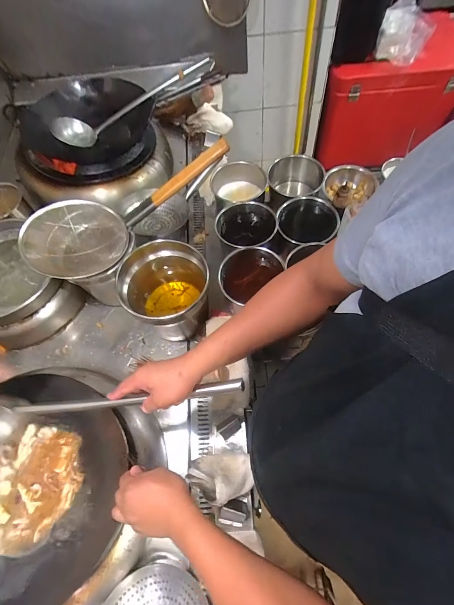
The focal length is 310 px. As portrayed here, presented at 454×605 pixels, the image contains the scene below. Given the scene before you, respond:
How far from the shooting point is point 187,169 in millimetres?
790

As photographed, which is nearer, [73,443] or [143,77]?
[73,443]

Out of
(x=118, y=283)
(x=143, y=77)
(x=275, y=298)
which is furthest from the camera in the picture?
(x=143, y=77)

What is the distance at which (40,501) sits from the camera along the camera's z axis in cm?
64.8

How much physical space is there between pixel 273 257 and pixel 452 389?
687 millimetres

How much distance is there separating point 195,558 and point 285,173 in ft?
3.359

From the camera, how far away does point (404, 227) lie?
0.230 metres

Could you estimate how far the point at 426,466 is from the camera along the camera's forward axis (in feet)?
0.530

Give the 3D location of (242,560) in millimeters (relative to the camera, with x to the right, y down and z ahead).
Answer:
(20, 328, 372)

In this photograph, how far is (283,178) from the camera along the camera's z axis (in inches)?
41.17

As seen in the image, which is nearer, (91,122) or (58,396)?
(58,396)

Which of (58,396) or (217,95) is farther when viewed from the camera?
(217,95)

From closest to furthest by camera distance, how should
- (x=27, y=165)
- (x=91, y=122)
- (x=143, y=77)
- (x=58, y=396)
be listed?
(x=58, y=396) < (x=27, y=165) < (x=91, y=122) < (x=143, y=77)

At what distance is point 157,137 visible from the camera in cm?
122.8

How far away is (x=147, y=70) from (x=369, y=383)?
5.407 ft

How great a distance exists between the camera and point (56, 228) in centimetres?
88.2

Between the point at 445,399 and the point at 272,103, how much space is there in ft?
5.706

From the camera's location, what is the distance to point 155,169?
1.169 meters

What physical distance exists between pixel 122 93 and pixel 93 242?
661 millimetres

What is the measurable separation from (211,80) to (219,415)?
133.8 centimetres

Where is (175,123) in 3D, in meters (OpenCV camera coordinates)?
(-0.220, -0.773, 1.410)

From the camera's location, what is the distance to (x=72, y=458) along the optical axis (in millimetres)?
682

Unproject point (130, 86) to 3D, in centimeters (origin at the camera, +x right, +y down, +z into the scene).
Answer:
(-33.8, -76.5, 117.1)
